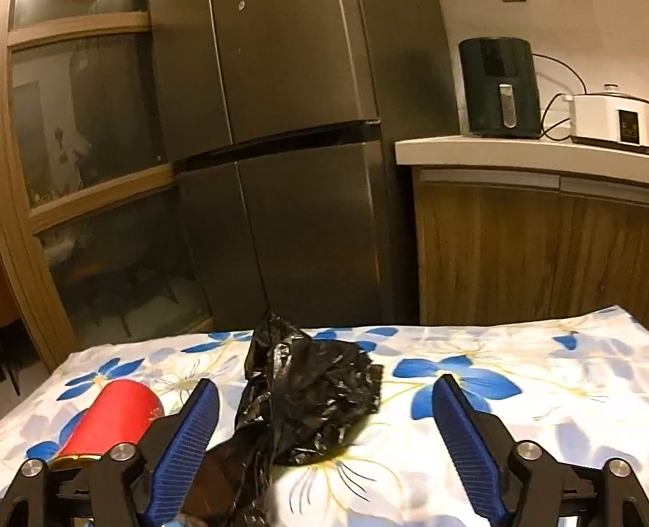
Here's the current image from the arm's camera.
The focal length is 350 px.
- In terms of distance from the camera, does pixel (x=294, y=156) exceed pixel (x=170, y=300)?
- No.
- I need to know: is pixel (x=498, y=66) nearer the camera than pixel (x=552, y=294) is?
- No.
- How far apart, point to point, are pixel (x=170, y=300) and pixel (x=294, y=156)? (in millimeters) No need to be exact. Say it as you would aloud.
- Seven hundred sixty-three millimetres.
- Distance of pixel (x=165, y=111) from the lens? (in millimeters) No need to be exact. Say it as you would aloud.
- Nine hundred twenty-seven millimetres.
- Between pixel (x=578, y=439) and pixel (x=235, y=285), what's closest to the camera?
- Pixel (x=578, y=439).
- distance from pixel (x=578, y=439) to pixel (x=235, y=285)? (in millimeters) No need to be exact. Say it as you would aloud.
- Nine hundred fifty-four millimetres.
